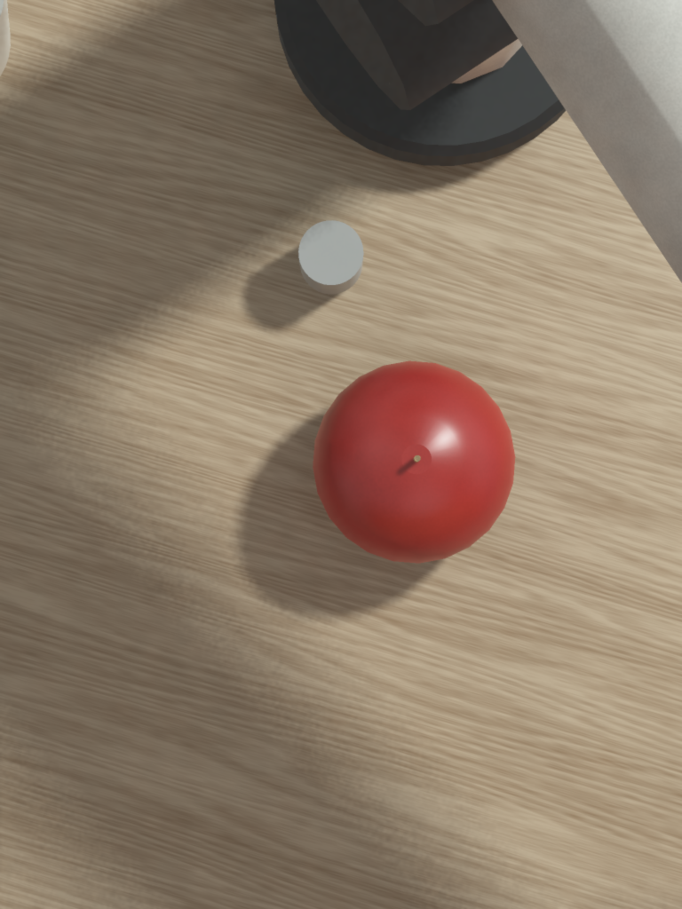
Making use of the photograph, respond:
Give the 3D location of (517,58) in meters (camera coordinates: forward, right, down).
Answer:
(1.046, 0.074, -0.166)

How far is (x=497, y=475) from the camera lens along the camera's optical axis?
1.01 m

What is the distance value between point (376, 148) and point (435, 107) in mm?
35

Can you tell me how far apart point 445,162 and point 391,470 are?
150 millimetres

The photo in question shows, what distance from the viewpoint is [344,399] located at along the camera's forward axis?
1.02 metres

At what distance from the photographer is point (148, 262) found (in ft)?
3.54

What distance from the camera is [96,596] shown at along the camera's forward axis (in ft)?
3.52

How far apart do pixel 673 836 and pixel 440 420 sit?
0.22 metres

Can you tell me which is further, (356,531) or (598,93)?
(356,531)

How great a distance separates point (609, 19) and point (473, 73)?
33.4 centimetres

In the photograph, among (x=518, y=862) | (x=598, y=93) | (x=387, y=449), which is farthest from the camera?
(x=518, y=862)

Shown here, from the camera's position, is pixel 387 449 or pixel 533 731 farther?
pixel 533 731

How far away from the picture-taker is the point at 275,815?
1070mm

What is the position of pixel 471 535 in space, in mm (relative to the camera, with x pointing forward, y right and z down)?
(1018, 53, 33)

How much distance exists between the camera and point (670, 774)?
3.512ft

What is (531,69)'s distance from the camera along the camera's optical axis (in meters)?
1.05

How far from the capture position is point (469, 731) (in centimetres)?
107.1
